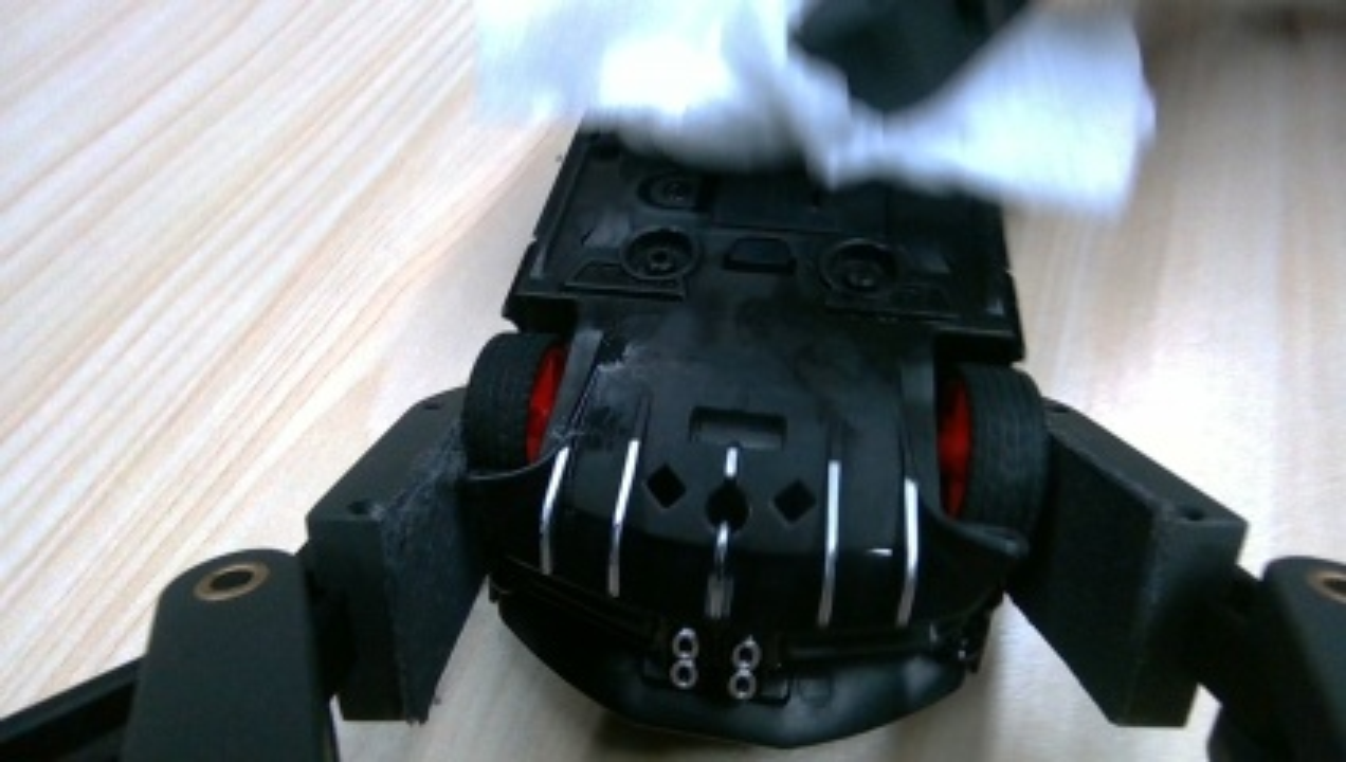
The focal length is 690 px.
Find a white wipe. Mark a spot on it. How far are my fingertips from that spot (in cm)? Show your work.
Where the fingertips would meet: pixel (731, 427), depth ≈ 11.4 cm
White wipe: pixel (680, 71), depth ≈ 9.8 cm
Ahead = object depth - fingertip depth = 9.8 - 11.4 = -1.6 cm
Right of the fingertips ≈ -0.8 cm
Down from the fingertips ≈ -5.2 cm
Straight-line distance = sqrt(ahead^2 + right^2 + down^2) = sqrt((-1.6)^2 + (-0.8)^2 + (-5.2)^2) = 5.5 cm
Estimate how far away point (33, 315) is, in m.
0.147
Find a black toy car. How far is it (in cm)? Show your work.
Location: (753, 433)
Edges: (464, 400), (1039, 503)
Apparent size = sqrt((1039 - 464)^2 + (503 - 400)^2) = 584 px
Physical size ≈ 6.5 cm
Distance = focal length * physical size / apparent size = 690 * 6.5 / 584 = 7.7 cm
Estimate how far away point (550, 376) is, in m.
0.084
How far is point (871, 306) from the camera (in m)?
0.080
